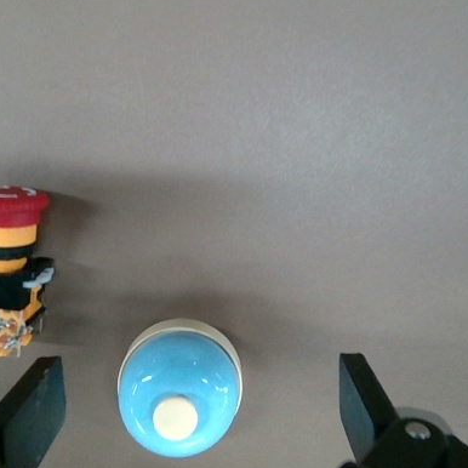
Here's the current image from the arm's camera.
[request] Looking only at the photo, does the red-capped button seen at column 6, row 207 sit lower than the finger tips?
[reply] no
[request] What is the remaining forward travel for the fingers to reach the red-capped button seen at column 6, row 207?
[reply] 53 mm
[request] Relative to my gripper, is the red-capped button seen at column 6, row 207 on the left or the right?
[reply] left
